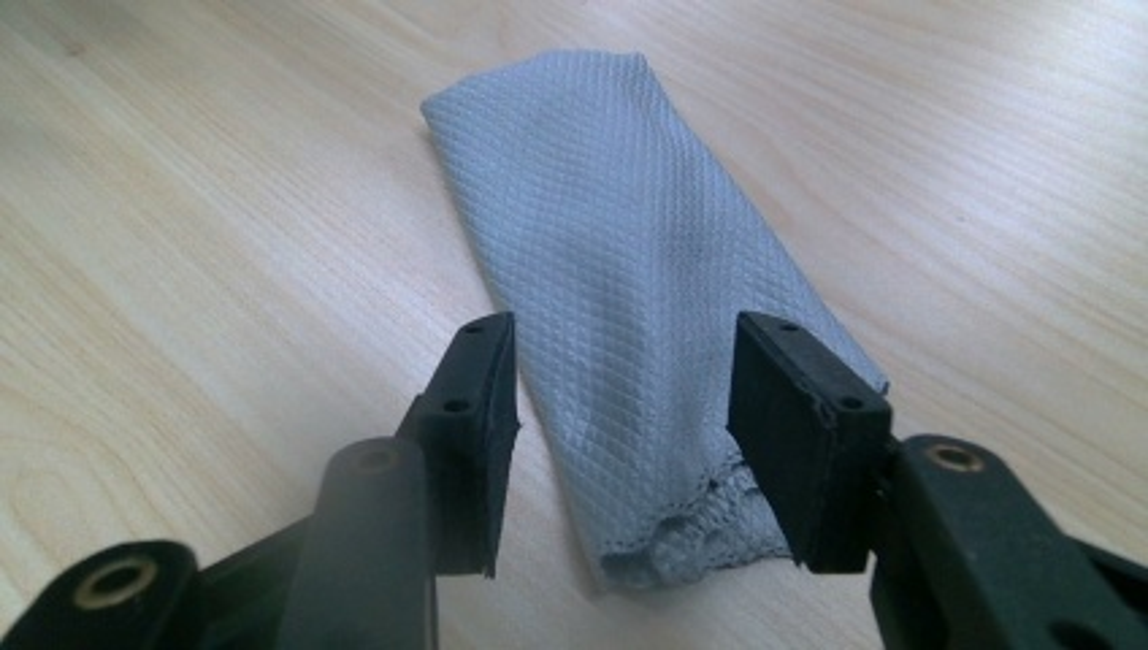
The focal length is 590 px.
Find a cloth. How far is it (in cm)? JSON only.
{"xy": [637, 272], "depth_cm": 13.3}
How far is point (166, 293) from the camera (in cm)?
14.3
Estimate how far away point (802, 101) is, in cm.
19.1
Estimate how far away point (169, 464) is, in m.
0.124
